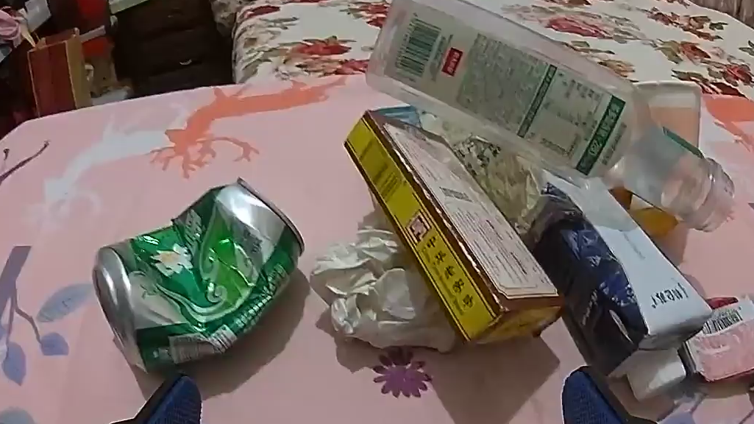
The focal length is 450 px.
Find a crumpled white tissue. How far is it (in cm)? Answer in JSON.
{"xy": [379, 289], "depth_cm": 19.7}
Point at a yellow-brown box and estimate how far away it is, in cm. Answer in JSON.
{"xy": [449, 230], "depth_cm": 17.2}
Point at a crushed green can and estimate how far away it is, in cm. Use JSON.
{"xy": [196, 271], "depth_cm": 21.7}
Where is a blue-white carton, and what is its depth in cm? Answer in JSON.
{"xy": [619, 289], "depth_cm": 18.0}
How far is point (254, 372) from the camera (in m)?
0.21
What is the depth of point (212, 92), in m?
0.47
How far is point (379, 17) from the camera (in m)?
0.89
